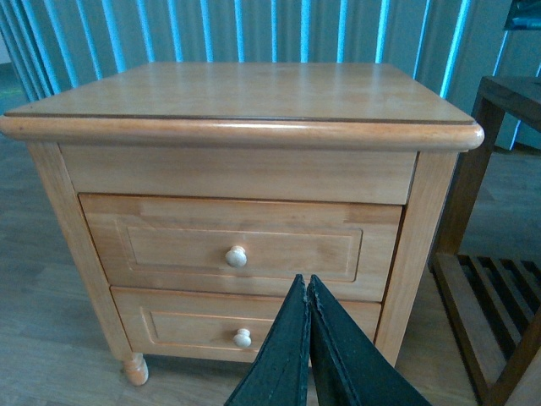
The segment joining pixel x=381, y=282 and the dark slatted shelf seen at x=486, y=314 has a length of 423 mm.
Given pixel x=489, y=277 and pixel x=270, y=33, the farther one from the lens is pixel x=270, y=33.
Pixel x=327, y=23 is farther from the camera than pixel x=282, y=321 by 1259 mm.
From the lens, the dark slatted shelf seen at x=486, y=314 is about 682 mm away.
